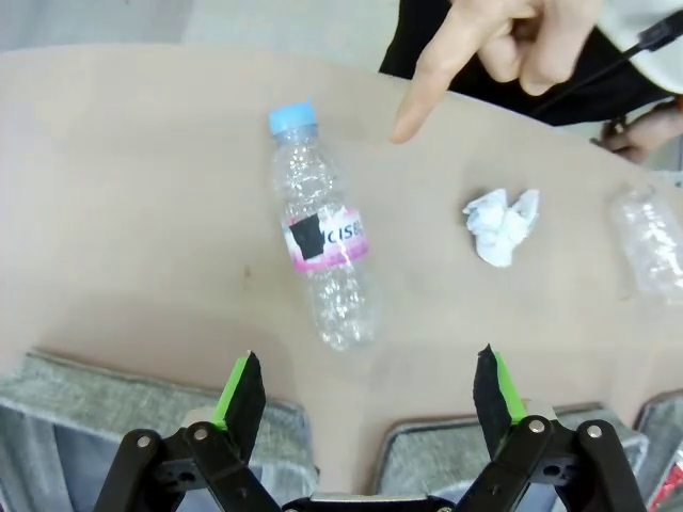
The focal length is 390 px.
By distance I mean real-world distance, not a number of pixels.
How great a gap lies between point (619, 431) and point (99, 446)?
0.51 m

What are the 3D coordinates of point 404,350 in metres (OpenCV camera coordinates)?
(0.049, 0.074, 0.315)

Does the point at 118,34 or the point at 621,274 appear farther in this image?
the point at 118,34

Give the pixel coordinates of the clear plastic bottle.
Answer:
(321, 255)

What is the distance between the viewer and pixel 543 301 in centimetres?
33.1

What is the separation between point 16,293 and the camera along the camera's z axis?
0.842ft

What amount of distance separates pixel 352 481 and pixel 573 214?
329 mm

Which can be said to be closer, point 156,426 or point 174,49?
point 156,426

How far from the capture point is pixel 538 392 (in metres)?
0.34

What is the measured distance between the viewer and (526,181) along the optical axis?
31.5 centimetres

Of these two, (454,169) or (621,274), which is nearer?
(454,169)

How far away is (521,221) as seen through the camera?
276mm

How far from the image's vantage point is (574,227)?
12.93 inches

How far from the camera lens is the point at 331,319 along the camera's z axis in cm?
26.8

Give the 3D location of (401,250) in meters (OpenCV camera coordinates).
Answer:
(0.044, -0.009, 0.305)

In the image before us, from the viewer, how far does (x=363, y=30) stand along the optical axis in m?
1.07

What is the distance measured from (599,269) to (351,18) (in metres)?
1.09

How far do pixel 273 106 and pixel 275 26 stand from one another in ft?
3.22
